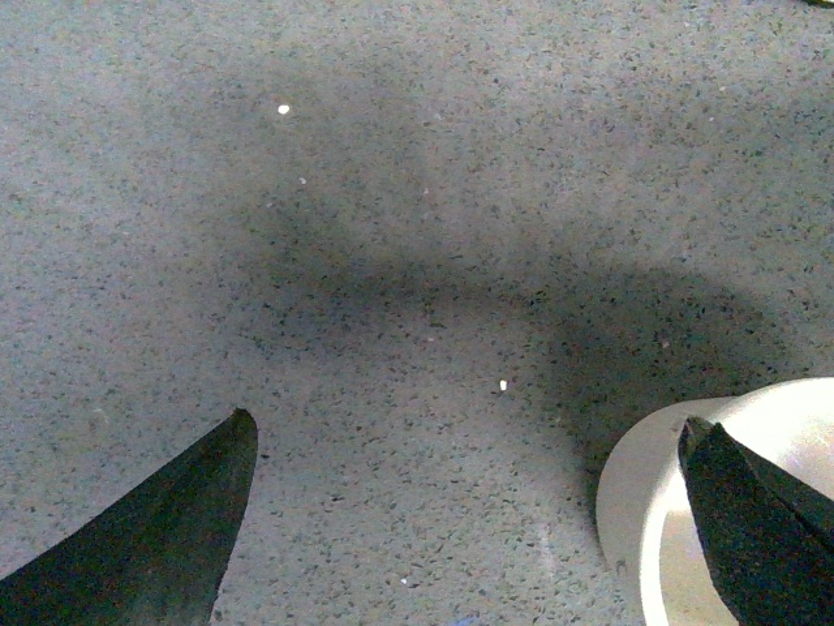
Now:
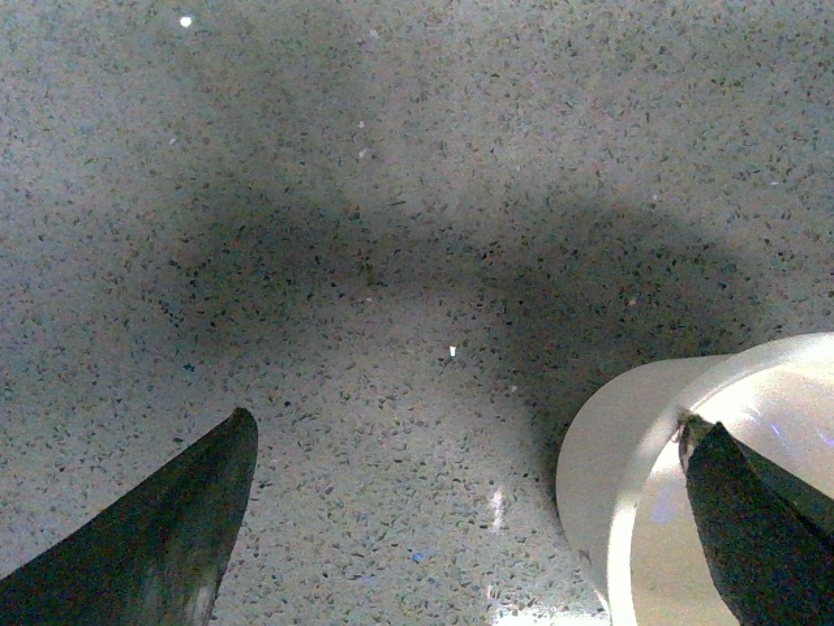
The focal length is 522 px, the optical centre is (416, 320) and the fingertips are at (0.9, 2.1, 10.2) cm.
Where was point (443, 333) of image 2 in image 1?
[495, 369]
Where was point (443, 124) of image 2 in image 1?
[496, 190]
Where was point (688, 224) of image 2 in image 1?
[716, 277]
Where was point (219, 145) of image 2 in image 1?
[307, 208]
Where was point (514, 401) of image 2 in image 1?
[558, 431]
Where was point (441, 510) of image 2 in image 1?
[492, 528]
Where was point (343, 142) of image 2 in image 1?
[410, 206]
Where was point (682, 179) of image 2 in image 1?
[709, 236]
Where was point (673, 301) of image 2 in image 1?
[703, 345]
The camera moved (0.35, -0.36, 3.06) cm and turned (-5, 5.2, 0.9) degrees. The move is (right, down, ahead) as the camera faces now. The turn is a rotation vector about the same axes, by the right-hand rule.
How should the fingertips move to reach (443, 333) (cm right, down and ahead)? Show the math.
Same point in image 1: (495, 369)
Lens distortion: small, but there's too little parallax to triangulate reliably
Depth ≈ 19.3 cm
Right of the camera = (x - centre x) * depth / focal length = (443 - 416) * 19.3 / 522 = 1.0 cm
Down from the camera = (y - centre y) * depth / focal length = (333 - 320) * 19.3 / 522 = 0.5 cm
Offset = (right, down, depth) - fingertips = (1.0, 0.5, 19.3) - (0.9, 2.1, 10.2) = (0.1, -1.6, 9.1) cm
Is that point where the fingertips would close? no
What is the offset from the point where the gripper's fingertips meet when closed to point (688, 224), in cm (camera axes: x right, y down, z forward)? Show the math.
Same point in image 1: (716, 277)
Lens distortion: small
Without the rotation = (716, 277) rotated by (5, -5.2, -0.9) degrees = (658, 230)
Shift in x = 658 - 688 = -30 px
Pixels from centre = 658 - 416 = 242 px
Depth = (focal length * move right - pixels from centre * move ahead) / shift = (522 * 0.35 - 242 * 3.06) / (-30) = (182.7 - 740.52) / (-30) = -557.82 / (-30) = 18.6 cm
Right of the camera = (x - centre x) * depth / focal length = (688 - 416) * 18.6 / 522 = 9.7 cm
Down from the camera = (y - centre y) * depth / focal length = (224 - 320) * 18.6 / 522 = -3.4 cm
Offset = (right, down, depth) - fingertips = (9.7, -3.4, 18.6) - (0.9, 2.1, 10.2) = (8.8, -5.5, 8.4) cm
Is that point where the fingertips would close? no
